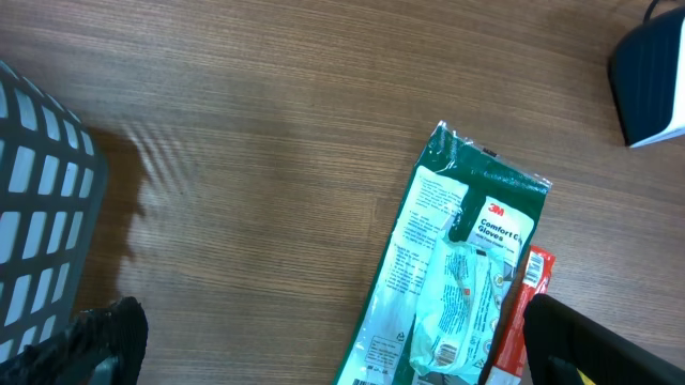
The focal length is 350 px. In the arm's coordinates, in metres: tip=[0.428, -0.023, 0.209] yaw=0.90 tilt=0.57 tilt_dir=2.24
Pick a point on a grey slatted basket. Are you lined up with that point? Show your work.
Grey slatted basket: at (54, 164)
Spot straight below the gripper: (306, 255)
Gap right in the image ≈ -0.155 m
Gap up in the image ≈ 0.060 m
Image right, in the arm's axes = (cos(yaw), sin(yaw)) = (cos(0.90), sin(0.90)) = (0.622, 0.783)
Image up, in the arm's axes = (-sin(yaw), cos(yaw)) = (-0.783, 0.622)
Move = gap right * image right + gap up * image up = -0.155 * (0.622, 0.783) + 0.060 * (-0.783, 0.622) = (-0.143, -0.084) m
Target = tip + move = (0.428, -0.023) + (-0.143, -0.084) = (0.285, -0.107) m
Distance to move = sqrt((-0.143)^2 + (-0.084)^2) = 0.166 m
Lined up (within 0.02 m)? 0.166 >= 0.02, so no
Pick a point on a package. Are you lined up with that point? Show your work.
Package: at (472, 194)
Spot straight below the gripper: (306, 255)
Gap right in the image ≈ 0.154 m
Gap up in the image ≈ 0.057 m
Image right, in the arm's axes = (cos(yaw), sin(yaw)) = (cos(0.90), sin(0.90)) = (0.622, 0.783)
Image up, in the arm's axes = (-sin(yaw), cos(yaw)) = (-0.783, 0.622)
Move = gap right * image right + gap up * image up = 0.154 * (0.622, 0.783) + 0.057 * (-0.783, 0.622) = (0.051, 0.156) m
Target = tip + move = (0.428, -0.023) + (0.051, 0.156) = (0.479, 0.133) m
Distance to move = sqrt(0.051^2 + 0.156^2) = 0.164 m
Lined up (within 0.02 m)? 0.164 >= 0.02, so no
